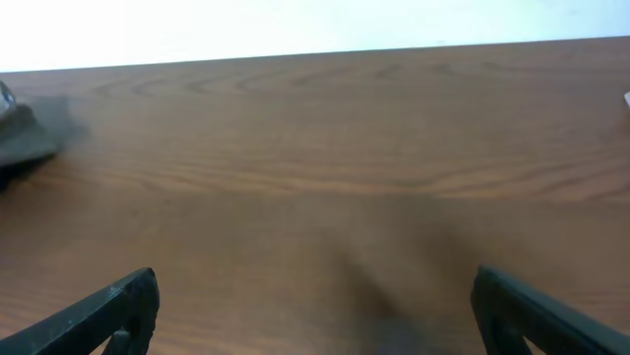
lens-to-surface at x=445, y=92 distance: 45.7 centimetres.
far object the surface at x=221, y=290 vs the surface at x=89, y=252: The surface at x=89, y=252.
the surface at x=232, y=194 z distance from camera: 37.0 centimetres.
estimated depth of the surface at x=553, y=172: 33.2 centimetres.
